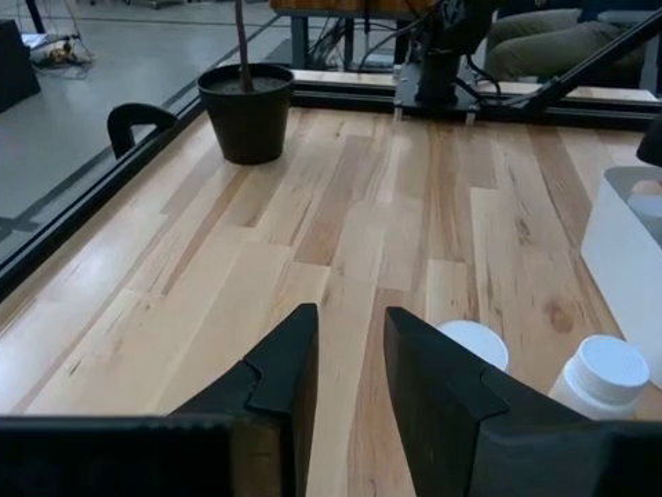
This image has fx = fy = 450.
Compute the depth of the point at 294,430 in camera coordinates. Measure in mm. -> Its depth is about 71 mm.
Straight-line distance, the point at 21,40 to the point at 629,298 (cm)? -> Approximately 386 cm.
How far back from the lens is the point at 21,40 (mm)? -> That's 3003 mm.
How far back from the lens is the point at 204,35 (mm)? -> It's roughly 4408 mm from the lens.
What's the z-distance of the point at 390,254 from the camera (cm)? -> Roughly 43 cm from the viewpoint.
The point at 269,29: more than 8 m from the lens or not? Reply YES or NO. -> NO
